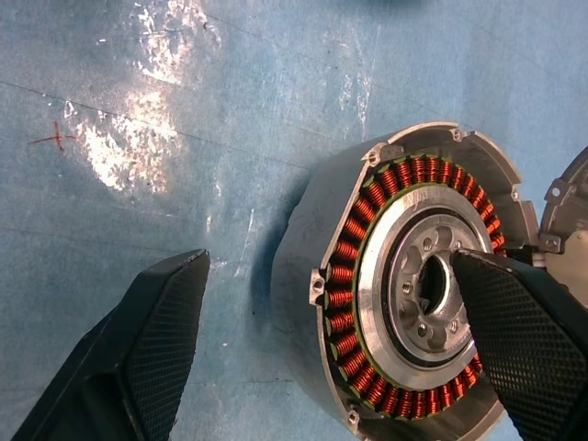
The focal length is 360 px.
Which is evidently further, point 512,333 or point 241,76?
point 241,76

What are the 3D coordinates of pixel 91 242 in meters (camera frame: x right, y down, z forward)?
(-0.053, 0.006, 0.096)

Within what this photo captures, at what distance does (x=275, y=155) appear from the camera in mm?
123

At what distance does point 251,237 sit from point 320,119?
0.164 ft

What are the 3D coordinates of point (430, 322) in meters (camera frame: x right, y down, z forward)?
(0.046, 0.033, 0.117)

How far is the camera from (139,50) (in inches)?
4.04

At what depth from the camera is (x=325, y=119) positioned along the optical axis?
0.436 ft

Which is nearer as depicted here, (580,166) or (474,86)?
(580,166)

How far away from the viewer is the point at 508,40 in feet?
0.639

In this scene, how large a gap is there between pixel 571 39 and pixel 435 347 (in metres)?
0.236

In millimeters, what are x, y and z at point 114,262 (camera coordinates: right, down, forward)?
(-48, 11, 99)

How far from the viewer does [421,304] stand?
117 mm

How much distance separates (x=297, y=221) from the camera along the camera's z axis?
111mm

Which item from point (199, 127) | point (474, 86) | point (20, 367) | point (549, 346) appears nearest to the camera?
point (549, 346)

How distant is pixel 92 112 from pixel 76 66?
0.49 inches

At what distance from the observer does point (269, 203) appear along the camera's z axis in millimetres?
122

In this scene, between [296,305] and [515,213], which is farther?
[515,213]

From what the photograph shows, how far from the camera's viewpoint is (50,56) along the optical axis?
92mm

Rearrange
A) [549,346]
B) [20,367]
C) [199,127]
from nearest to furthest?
[549,346] < [20,367] < [199,127]

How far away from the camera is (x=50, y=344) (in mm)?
92

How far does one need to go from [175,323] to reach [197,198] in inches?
1.73

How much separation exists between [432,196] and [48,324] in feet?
0.379
